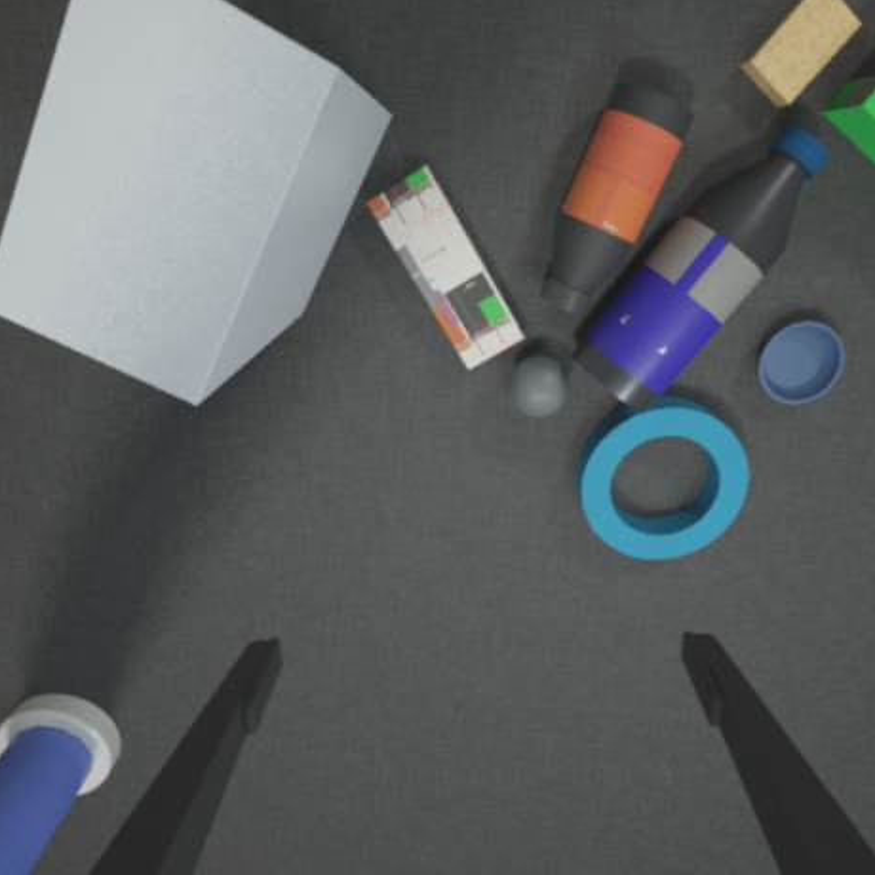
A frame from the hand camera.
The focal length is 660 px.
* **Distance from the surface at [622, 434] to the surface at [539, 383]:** 0.073m
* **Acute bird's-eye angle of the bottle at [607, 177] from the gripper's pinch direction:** 66 degrees
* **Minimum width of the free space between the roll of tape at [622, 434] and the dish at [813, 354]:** 0.034m
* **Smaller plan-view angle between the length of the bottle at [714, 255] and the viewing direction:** 30 degrees
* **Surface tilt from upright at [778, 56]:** 90 degrees
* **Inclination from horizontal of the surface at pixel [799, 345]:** 0 degrees
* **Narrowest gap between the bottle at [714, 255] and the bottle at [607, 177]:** 0.010m
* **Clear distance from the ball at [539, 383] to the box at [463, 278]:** 0.012m
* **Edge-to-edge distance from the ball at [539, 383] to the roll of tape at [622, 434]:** 0.037m
